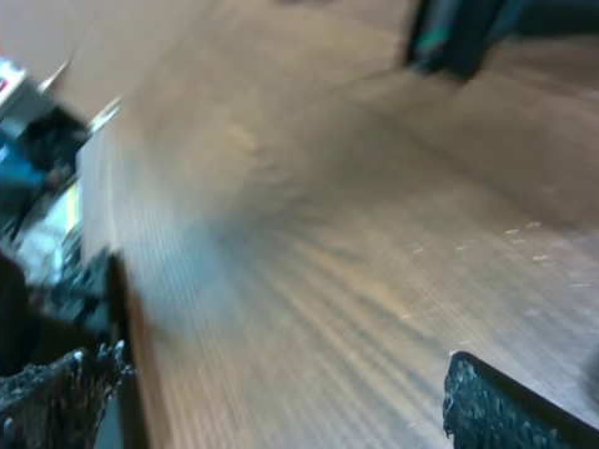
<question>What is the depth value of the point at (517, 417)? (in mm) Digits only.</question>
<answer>69</answer>
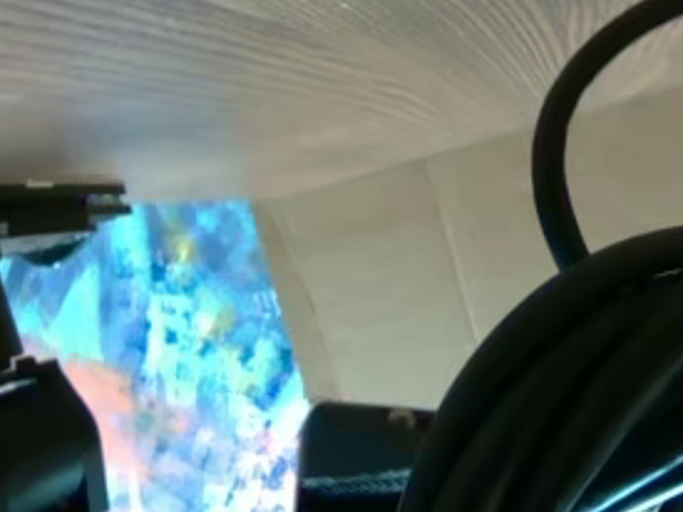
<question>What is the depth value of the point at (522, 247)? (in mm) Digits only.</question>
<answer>883</answer>
